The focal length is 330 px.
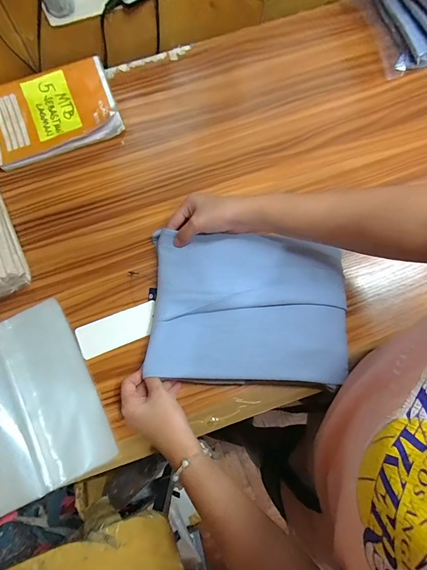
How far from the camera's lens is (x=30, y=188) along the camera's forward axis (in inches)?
19.93

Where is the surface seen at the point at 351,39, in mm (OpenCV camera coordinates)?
(240, -429, 611)

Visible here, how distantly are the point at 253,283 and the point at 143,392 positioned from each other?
20.5cm

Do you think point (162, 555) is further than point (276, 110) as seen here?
No

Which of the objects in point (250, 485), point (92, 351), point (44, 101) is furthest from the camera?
point (250, 485)

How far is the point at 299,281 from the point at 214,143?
0.27 metres

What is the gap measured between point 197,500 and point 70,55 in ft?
2.18

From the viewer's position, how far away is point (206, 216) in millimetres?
422

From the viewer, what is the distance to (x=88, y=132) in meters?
0.52

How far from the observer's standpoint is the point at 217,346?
42.6 cm

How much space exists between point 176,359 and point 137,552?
0.769 ft

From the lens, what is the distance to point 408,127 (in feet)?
1.88

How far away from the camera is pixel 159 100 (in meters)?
0.56

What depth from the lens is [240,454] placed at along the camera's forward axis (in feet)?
4.03

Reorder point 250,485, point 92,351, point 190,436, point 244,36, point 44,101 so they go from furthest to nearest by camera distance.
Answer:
point 250,485 > point 244,36 > point 44,101 > point 92,351 > point 190,436

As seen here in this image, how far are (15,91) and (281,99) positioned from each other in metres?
0.44

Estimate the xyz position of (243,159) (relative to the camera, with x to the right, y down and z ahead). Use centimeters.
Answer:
(4.7, -20.1, 54.3)

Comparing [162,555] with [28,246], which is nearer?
[162,555]

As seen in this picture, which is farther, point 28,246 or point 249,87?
point 249,87

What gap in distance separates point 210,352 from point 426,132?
51.0 centimetres

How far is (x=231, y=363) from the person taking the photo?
419 millimetres

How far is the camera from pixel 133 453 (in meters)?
0.42

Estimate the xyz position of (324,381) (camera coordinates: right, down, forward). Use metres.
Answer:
(0.138, 0.122, 0.416)
